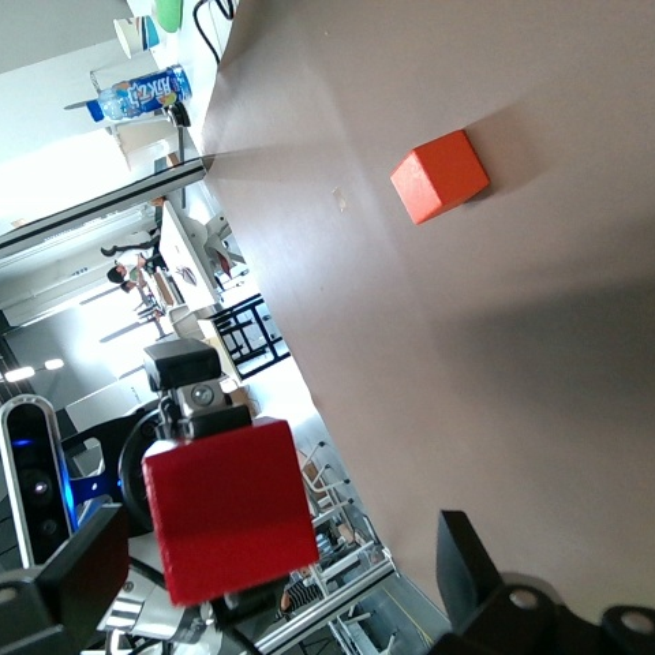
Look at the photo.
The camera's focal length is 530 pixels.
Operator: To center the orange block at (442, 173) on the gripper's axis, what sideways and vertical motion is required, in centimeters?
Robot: right 10.5cm, then up 15.0cm
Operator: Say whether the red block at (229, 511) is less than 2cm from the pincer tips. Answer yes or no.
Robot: no
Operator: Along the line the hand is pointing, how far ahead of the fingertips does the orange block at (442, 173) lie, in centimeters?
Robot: about 25.6cm
